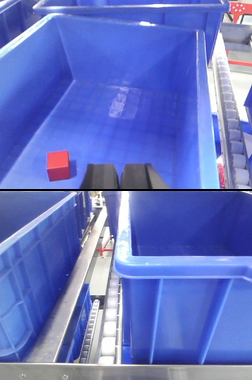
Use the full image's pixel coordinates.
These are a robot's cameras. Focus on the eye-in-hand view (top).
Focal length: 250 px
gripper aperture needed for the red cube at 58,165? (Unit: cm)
3.6cm, roughly.
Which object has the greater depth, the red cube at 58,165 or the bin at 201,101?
The red cube is more distant.
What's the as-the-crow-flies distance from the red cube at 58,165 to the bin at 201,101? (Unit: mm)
Around 246mm.
